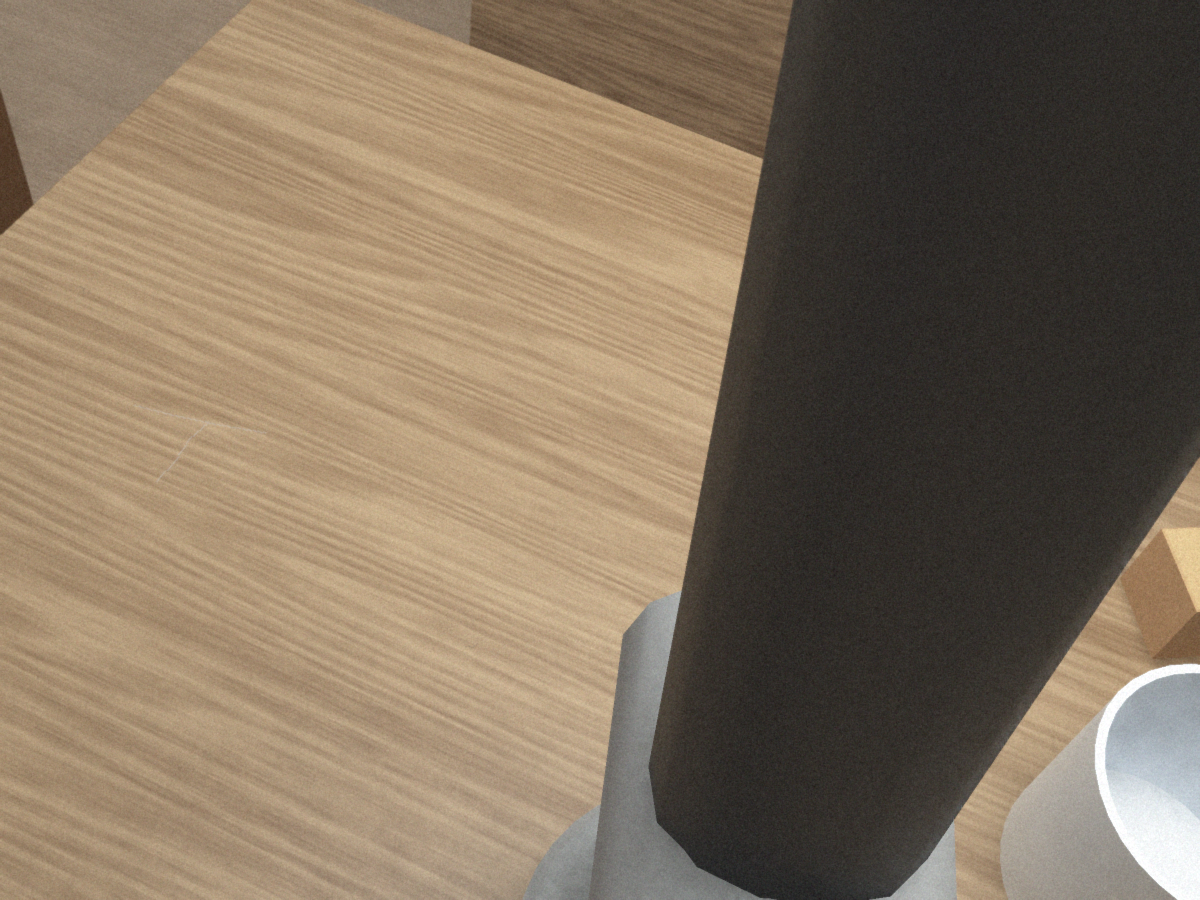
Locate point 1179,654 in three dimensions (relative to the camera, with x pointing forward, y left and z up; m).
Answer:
(0.531, -0.227, -0.080)

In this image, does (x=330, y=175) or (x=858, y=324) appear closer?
(x=858, y=324)

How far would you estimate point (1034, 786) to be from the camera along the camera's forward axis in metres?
0.468

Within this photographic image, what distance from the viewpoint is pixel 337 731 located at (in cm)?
47.4

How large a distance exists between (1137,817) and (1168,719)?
4.7 centimetres

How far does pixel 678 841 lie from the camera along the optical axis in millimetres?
288

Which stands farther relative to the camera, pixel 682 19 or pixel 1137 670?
pixel 682 19

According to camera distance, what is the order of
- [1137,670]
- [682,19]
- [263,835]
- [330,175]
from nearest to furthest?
[263,835] < [1137,670] < [330,175] < [682,19]

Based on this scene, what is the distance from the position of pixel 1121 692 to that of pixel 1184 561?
10.9cm

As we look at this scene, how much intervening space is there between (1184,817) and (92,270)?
48.7 centimetres

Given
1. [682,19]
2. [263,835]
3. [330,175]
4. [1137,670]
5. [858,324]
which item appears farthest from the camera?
[682,19]

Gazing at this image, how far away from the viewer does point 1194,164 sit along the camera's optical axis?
11.9 cm

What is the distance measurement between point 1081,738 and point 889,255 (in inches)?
13.38

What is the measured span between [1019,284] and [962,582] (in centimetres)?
5.4

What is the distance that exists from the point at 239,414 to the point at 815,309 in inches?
16.85

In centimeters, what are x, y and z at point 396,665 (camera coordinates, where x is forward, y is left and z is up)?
(49.1, 7.4, -7.8)

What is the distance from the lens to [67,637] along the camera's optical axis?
0.482 meters

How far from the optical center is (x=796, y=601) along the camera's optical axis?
0.194 m

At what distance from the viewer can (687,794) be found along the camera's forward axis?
270mm

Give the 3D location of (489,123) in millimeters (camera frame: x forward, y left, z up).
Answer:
(671, 55, 161)

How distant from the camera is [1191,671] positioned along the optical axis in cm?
43.6

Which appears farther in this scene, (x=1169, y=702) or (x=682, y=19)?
(x=682, y=19)

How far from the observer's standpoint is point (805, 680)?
20.7 cm
